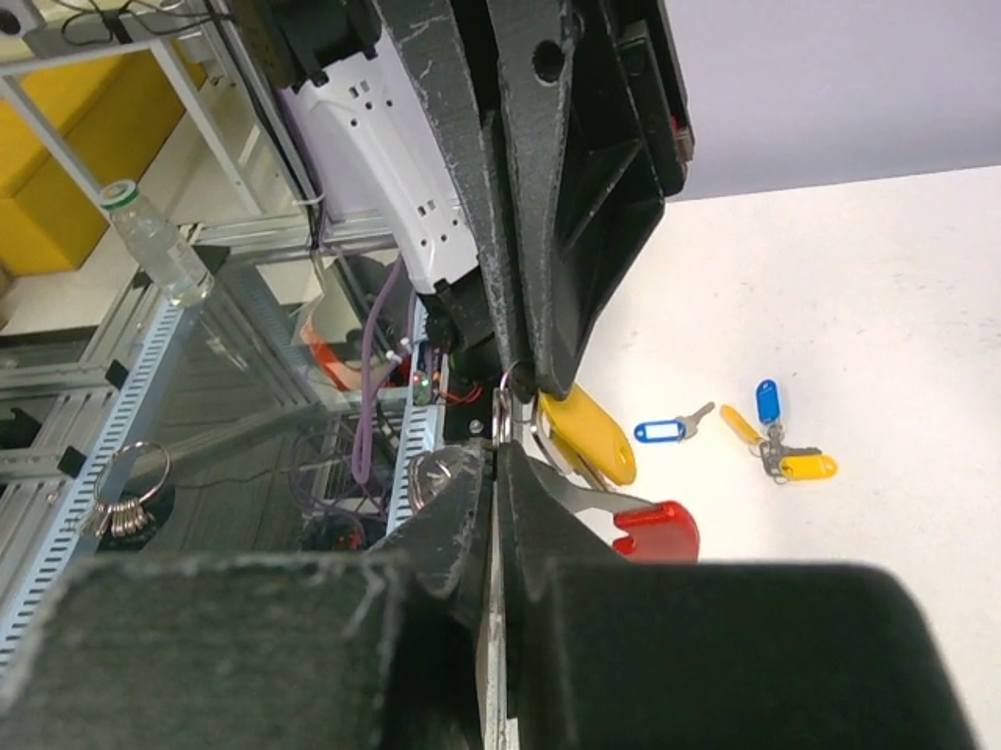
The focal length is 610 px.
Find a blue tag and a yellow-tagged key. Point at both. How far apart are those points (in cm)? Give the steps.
Blue tag: at (668, 430), depth ≈ 57.9 cm
Yellow-tagged key: at (798, 467), depth ≈ 53.1 cm
Offset in the image plane ≈ 10.6 cm
Depth offset = 57.9 - 53.1 = 4.8 cm
Total distance = sqrt(offset in the image plane^2 + depth offset^2) = sqrt(10.6^2 + 4.8^2) = 11.6 cm
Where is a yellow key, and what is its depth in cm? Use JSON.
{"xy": [579, 421], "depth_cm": 15.9}
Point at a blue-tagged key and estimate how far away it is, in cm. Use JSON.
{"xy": [770, 413], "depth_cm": 56.4}
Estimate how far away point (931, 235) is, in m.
0.679
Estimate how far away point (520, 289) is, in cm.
15.4
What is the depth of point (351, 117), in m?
0.474
